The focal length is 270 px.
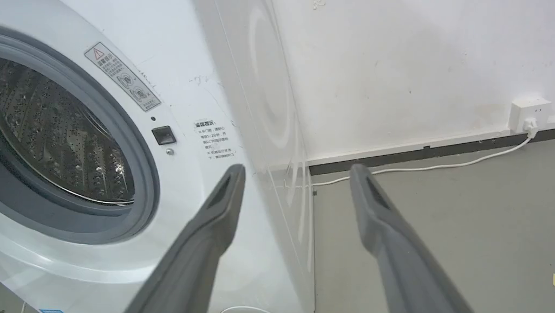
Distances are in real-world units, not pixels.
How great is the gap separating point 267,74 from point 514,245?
66.8 centimetres

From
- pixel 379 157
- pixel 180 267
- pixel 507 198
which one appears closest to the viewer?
pixel 180 267

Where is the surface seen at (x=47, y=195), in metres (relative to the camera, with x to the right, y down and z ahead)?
(-0.430, 0.073, 0.500)

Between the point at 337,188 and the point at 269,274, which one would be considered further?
the point at 337,188

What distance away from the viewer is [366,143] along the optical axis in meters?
0.86

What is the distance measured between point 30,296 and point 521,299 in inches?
39.66

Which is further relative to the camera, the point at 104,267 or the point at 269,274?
the point at 104,267

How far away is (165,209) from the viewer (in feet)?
1.28

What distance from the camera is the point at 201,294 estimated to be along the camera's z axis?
2.64 inches

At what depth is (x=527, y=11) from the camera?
2.041 ft

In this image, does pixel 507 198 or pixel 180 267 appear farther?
pixel 507 198

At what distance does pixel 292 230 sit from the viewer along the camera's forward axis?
0.47 m

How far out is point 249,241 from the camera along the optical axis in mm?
374

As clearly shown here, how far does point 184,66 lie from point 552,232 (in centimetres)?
82.9

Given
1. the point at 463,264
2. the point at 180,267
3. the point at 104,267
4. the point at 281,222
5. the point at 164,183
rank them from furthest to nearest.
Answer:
the point at 463,264 → the point at 104,267 → the point at 281,222 → the point at 164,183 → the point at 180,267

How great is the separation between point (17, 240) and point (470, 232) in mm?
957

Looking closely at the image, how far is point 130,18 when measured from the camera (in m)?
0.23

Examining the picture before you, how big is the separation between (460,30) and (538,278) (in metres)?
0.61

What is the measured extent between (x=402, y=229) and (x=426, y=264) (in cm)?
1.3

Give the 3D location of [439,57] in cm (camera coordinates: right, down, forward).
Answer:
(45.2, -27.7, 70.4)

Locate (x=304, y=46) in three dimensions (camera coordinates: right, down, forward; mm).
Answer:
(74, -308, 730)

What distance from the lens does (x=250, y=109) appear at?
1.091 feet

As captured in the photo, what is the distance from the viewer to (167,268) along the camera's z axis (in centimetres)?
6.8
